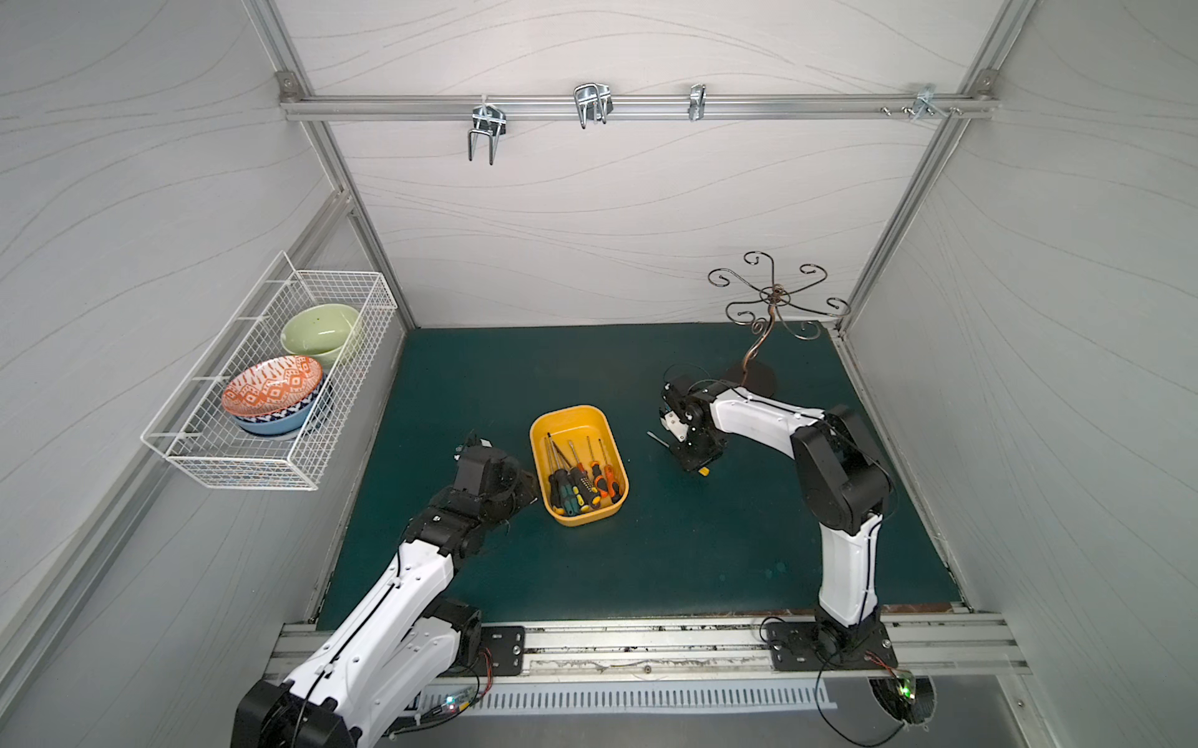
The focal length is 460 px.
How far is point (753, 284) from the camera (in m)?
0.865
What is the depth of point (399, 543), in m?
0.552
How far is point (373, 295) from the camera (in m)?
0.746
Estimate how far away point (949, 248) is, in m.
0.900
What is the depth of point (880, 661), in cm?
73.9
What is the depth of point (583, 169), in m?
0.943
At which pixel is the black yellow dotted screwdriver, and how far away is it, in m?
(586, 487), 0.890 m
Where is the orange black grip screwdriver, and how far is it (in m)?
(613, 489), 0.906 m
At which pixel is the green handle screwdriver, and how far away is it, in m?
(563, 482), 0.909 m
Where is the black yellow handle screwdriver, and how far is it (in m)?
(556, 477), 0.920 m
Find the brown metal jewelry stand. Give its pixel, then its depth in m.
(754, 315), 0.789 m
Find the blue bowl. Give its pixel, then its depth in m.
(291, 417), 0.585 m
